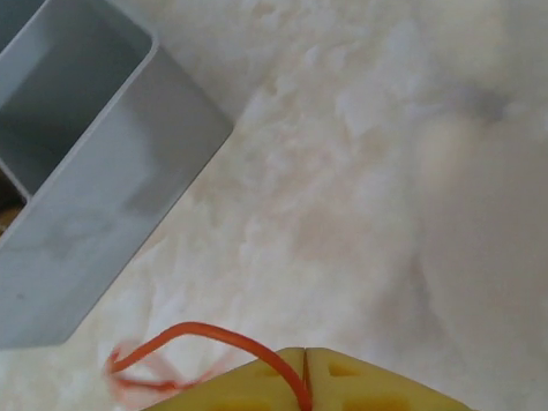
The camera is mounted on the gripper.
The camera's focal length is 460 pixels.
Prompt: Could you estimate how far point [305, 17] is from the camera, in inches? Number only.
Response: 9.7

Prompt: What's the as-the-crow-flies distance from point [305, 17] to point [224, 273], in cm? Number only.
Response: 14.4

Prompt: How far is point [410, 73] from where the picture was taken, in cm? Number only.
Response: 22.1

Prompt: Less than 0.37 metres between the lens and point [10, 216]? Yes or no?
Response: Yes

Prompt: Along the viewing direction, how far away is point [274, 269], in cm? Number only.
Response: 21.8

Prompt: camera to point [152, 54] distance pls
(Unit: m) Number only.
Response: 0.170

